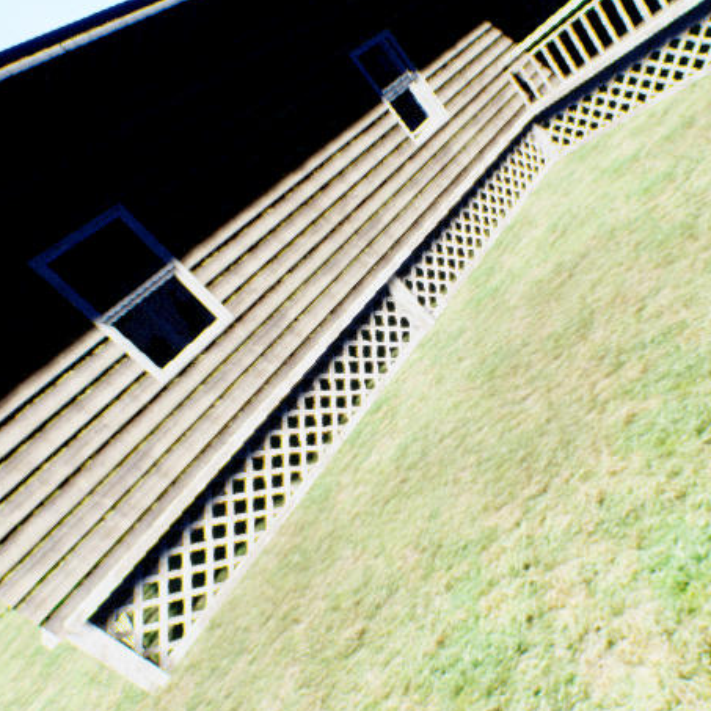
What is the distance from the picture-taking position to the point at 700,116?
593 cm

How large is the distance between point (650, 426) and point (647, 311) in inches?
50.2

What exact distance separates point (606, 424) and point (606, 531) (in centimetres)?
83

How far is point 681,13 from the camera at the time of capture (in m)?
6.52

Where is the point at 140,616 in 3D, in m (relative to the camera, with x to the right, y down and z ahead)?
(-1.97, 2.42, 5.01)

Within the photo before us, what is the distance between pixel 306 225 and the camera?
639cm

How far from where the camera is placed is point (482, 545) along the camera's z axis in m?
3.24

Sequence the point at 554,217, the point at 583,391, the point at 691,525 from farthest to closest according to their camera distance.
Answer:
the point at 554,217 → the point at 583,391 → the point at 691,525

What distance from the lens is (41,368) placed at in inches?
191

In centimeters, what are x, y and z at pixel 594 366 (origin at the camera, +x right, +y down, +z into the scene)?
(188, 8, 377)

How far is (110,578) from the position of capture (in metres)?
4.77

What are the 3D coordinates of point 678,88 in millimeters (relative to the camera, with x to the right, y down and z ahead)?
(5101, -4218, 7297)

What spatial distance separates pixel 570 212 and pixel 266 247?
414 cm

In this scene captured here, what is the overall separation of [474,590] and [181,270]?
4298 millimetres

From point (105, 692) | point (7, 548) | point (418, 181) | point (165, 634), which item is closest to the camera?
point (7, 548)

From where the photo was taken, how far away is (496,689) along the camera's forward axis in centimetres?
246

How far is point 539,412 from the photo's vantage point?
12.6 ft

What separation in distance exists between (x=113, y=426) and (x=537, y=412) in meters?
3.90

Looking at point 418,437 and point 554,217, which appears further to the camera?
point 554,217

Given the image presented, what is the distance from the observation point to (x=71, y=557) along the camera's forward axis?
4.75 metres

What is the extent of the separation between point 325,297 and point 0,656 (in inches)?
381

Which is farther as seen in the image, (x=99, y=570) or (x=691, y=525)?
(x=99, y=570)

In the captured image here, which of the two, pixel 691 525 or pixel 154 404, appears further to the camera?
pixel 154 404
